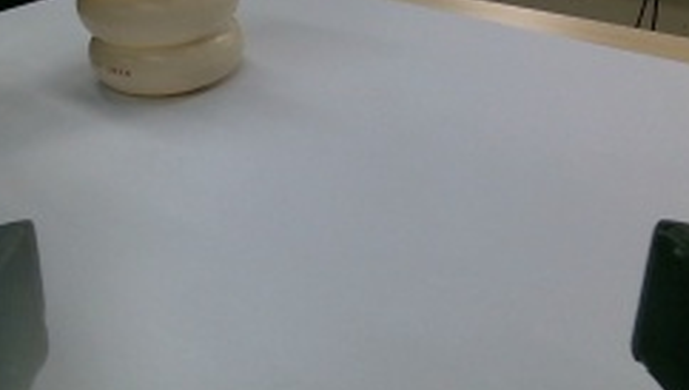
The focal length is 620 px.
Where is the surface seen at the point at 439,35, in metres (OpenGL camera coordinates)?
(0.067, 0.115, -0.456)

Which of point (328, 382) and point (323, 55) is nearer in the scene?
point (328, 382)

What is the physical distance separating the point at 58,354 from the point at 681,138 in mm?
307

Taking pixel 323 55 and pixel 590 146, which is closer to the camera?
pixel 590 146

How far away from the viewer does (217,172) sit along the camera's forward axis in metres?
0.31

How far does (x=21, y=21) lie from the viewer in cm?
52.0

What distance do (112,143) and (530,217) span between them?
22.0 cm

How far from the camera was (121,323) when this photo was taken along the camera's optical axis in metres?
0.22

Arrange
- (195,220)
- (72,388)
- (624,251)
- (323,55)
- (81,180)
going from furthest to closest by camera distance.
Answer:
1. (323,55)
2. (81,180)
3. (195,220)
4. (624,251)
5. (72,388)

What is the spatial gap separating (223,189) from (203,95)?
111 mm

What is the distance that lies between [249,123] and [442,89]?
4.68 inches

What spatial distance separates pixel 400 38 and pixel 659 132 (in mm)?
187

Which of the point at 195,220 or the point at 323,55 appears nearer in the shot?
the point at 195,220

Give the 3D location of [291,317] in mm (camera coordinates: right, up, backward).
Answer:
(-20, -45, -226)

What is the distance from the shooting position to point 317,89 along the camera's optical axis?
1.261 ft

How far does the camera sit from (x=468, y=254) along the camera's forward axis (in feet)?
0.83

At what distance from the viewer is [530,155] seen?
317mm

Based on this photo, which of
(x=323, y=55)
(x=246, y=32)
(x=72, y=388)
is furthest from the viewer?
(x=246, y=32)

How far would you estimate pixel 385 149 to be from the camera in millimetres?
325

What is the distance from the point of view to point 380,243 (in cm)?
26.0

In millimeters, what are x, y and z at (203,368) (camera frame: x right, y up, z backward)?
(-48, -59, -206)

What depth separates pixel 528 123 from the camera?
0.34 metres

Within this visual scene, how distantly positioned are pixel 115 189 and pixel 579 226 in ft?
0.70
